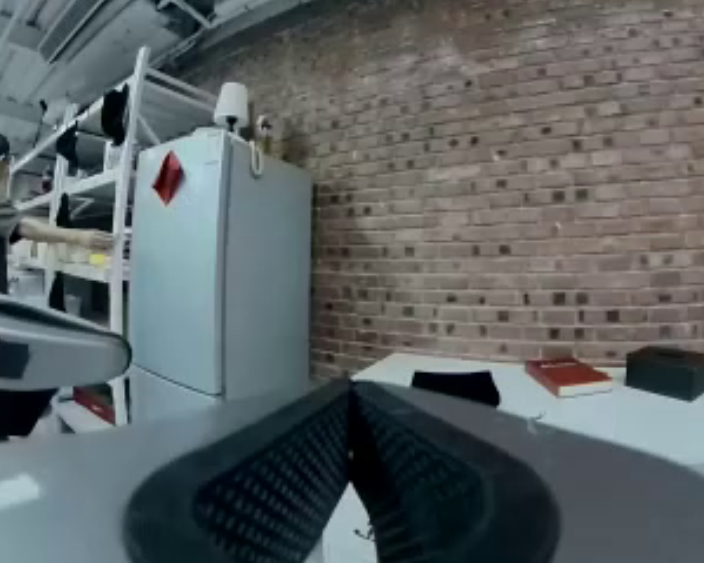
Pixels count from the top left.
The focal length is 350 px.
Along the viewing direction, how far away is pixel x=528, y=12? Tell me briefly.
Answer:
105.0cm from the camera.
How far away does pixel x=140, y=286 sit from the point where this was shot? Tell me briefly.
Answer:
124.2cm or so.
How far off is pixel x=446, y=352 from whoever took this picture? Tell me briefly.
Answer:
Depth: 133.3cm.
